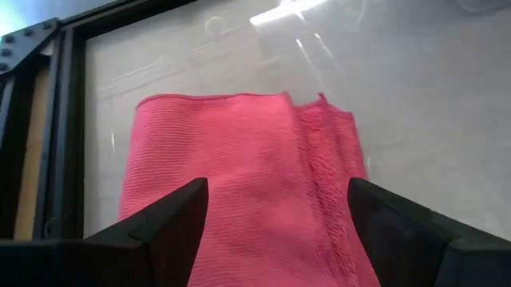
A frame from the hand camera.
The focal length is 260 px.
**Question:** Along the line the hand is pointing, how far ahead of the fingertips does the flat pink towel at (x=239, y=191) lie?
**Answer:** ~4.7 centimetres

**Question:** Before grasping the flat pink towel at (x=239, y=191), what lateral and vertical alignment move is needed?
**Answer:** 2.2 centimetres to the left, then 2.7 centimetres down

